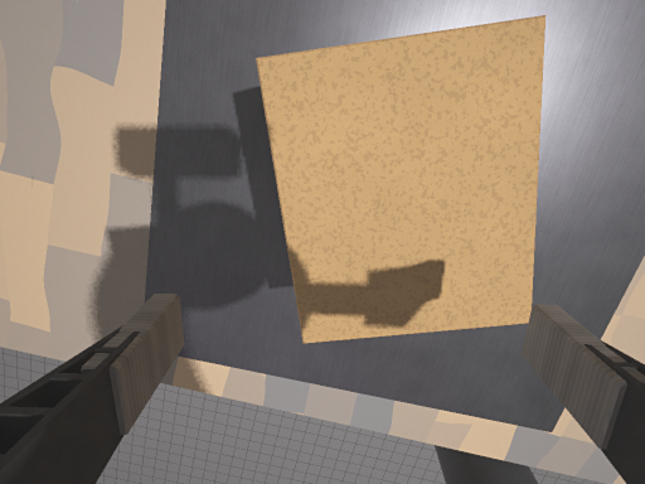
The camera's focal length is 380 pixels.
How much distance separates the camera from the box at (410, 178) in mm? Roughly is fine. Write numbers in words.
Answer:
one hundred fifty-six millimetres
you need to point at the box - up or down in your camera picture?
Answer:
up
What lateral offset separates pixel (378, 231) from the gripper's fingertips in mm? Roughly is fine. Write numbers in words.
Answer:
fourteen millimetres to the right
